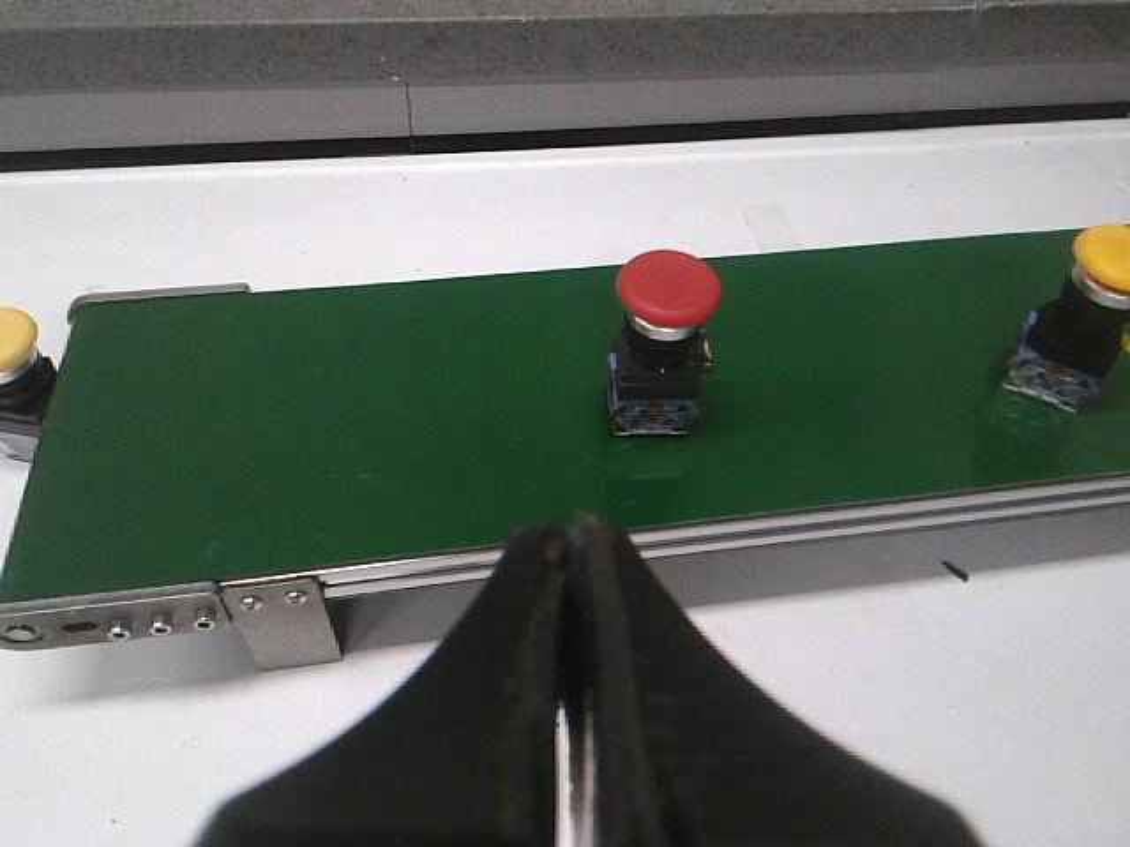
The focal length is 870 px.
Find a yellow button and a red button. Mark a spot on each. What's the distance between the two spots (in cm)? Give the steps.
Yellow button: at (1100, 246), depth ≈ 34.8 cm
Red button: at (664, 286), depth ≈ 32.2 cm
Difference across the image ≈ 17.6 cm
Depth difference = 34.8 - 32.2 = 2.6 cm
Straight-line distance = √(difference across the image² + depth difference²) = √(17.6² + 2.6²) = 17.8 cm
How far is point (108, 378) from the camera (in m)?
0.368
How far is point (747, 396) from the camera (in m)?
0.376
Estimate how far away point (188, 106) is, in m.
0.551
